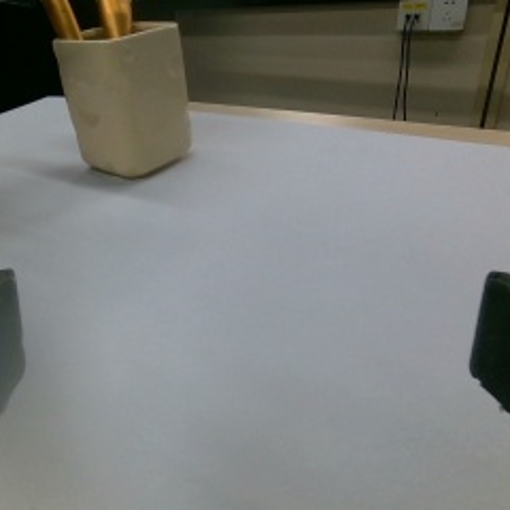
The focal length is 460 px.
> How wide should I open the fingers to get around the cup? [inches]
It's about 3.8 inches across.
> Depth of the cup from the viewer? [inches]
Its depth is about 13.5 inches.
